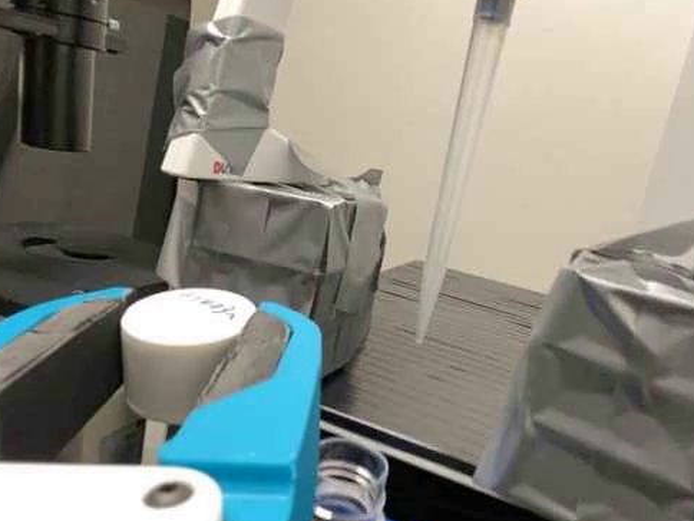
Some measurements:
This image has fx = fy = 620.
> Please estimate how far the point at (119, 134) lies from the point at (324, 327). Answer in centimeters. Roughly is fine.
Around 97 cm, point to point.
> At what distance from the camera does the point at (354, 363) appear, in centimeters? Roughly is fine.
Around 42 cm.
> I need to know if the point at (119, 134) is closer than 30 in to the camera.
no
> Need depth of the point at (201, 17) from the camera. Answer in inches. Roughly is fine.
Depth: 14 in.
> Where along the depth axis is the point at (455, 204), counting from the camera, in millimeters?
That's 282 mm.
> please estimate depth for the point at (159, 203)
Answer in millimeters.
I'd say 1287 mm.
